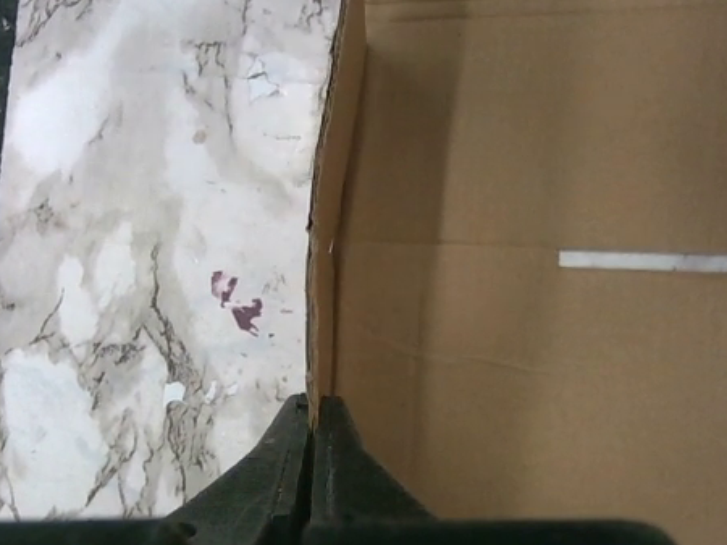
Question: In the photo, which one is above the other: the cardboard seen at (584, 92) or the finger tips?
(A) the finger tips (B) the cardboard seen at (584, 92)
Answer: (B) the cardboard seen at (584, 92)

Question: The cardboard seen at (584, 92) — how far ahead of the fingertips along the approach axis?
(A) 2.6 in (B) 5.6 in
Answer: (A) 2.6 in

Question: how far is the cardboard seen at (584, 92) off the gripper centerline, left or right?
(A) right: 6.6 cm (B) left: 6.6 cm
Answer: (A) right: 6.6 cm

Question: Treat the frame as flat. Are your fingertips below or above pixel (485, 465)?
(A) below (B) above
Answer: (B) above

